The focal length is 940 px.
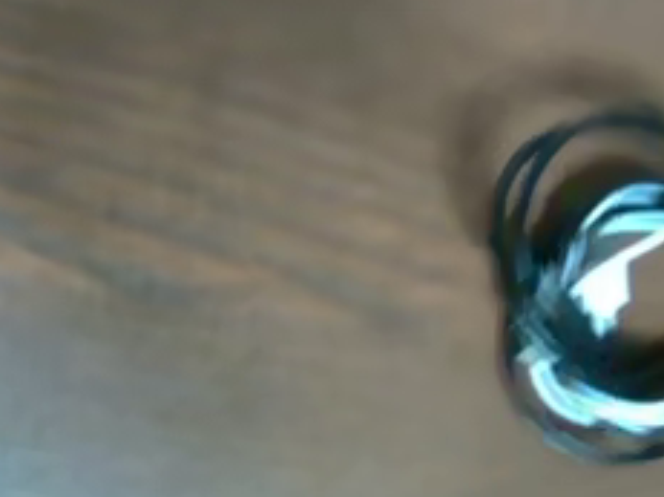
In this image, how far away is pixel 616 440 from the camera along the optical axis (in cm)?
33.6

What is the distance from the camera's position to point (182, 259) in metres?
0.294

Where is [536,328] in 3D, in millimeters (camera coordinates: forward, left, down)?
(317, -67, 27)

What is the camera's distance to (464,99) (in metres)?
0.328

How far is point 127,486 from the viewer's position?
0.283 meters

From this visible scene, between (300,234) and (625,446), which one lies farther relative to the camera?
(625,446)

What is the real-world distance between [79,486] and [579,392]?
0.550 feet

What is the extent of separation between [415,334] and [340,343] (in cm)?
2.6

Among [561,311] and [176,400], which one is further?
[561,311]

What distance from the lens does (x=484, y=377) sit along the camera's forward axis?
0.322m

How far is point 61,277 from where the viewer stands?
0.925 feet

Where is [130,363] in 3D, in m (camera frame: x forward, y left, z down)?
(0.286, 0.063, 0.036)

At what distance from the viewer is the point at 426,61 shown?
32.5cm

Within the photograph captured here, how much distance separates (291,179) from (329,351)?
5.8 cm

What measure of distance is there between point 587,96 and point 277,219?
12.3 cm

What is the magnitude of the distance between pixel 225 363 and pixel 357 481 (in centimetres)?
5.9

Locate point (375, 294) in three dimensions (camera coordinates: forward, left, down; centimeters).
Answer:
(31.3, -1.3, 1.6)

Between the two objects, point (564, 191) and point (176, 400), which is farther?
point (564, 191)

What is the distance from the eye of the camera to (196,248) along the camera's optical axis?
295mm

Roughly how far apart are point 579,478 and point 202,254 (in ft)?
0.504

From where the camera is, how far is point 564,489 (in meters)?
0.328
